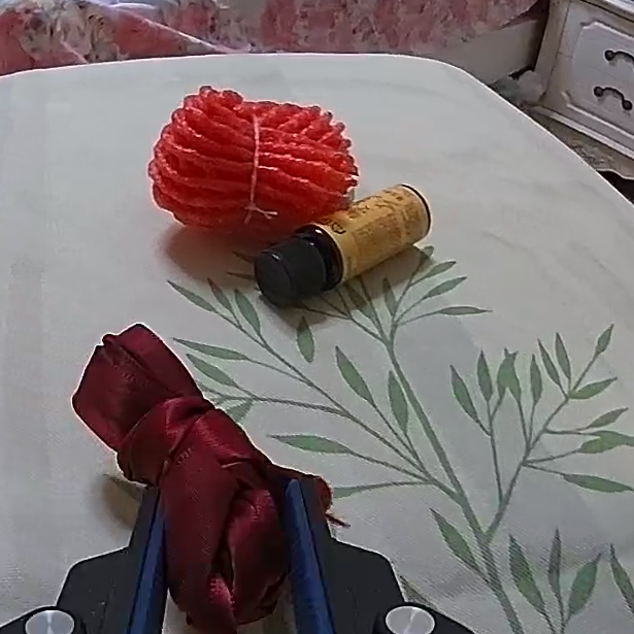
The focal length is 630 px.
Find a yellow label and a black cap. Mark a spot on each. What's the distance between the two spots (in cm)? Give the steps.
Yellow label: pixel (381, 225), depth ≈ 21.2 cm
Black cap: pixel (290, 272), depth ≈ 19.7 cm
Offset across the image ≈ 3.9 cm
Depth offset = 21.2 − 19.7 = 1.5 cm
Distance = √(offset across the image² + depth offset²) = √(3.9² + 1.5²) = 4.2 cm
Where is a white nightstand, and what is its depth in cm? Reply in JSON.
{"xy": [628, 81], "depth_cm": 140.5}
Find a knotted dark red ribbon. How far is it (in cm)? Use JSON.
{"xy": [141, 402], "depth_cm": 13.3}
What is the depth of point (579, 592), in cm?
13.7
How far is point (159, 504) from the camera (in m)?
0.110
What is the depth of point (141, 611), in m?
0.082
